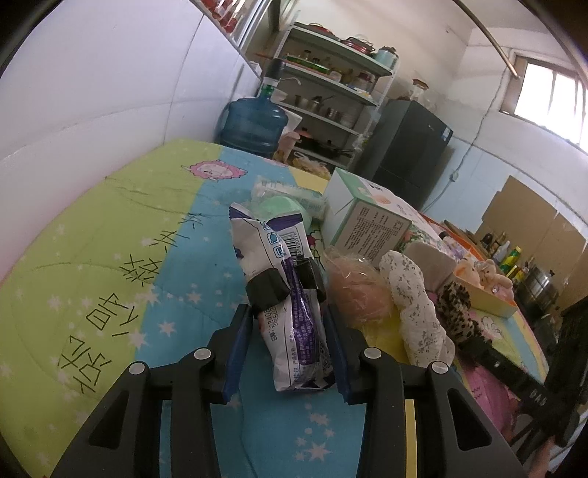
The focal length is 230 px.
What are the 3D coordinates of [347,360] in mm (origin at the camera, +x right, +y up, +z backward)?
(21, -40, -74)

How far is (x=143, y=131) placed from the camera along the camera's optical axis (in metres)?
0.26

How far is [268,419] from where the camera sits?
8.7 cm

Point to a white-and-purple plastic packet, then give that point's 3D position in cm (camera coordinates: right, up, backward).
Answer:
(293, 295), at (0.2, -2.2, -10.9)

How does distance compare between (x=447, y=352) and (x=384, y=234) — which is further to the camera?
(x=384, y=234)

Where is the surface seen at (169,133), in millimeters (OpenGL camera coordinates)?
(-244, 238, -367)

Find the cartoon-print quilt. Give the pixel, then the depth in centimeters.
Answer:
(110, 228), 13.8 centimeters

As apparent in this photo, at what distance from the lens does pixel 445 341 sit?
13.5cm

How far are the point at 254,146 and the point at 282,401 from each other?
952 millimetres

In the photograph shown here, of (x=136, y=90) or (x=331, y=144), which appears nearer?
(x=136, y=90)

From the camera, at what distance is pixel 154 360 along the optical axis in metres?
0.09

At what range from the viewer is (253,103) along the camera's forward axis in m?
0.79

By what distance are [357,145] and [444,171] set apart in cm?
100.1

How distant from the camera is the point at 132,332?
0.303 feet

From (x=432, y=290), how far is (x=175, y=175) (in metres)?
0.34

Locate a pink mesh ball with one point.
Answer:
(358, 289)

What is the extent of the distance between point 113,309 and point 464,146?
2.58m

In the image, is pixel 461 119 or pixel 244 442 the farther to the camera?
pixel 461 119

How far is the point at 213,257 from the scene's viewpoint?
160mm

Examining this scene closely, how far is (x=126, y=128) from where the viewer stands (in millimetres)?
211
